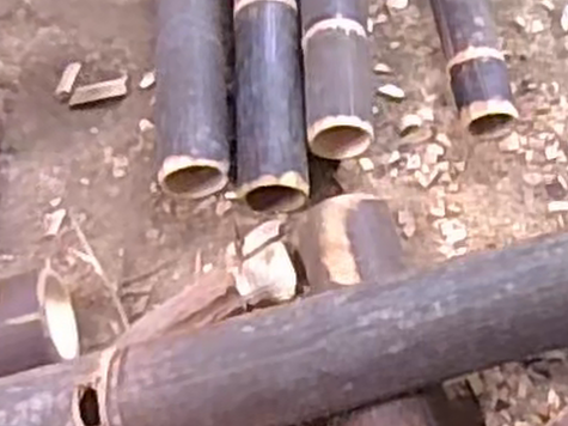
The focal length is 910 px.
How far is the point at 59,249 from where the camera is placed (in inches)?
32.94

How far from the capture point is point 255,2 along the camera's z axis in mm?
860

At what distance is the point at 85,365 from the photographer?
66.4 cm

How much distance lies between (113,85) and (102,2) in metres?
0.113

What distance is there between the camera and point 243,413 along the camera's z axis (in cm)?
62.9

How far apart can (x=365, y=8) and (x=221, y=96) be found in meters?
0.187

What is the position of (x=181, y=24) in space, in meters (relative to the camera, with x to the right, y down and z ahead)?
(-0.086, -0.169, 0.853)

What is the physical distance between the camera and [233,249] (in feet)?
2.665

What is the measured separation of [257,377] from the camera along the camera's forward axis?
2.081ft

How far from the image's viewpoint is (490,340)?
627 millimetres

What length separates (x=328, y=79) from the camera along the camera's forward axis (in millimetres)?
823

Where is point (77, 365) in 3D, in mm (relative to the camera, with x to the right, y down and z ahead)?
(-129, 99, 667)

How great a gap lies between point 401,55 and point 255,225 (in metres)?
0.224

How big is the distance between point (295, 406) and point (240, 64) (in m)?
0.333

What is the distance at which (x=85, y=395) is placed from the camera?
657 mm

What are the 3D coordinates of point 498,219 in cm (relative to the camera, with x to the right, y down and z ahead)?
(18.9, 0.7, 79.1)
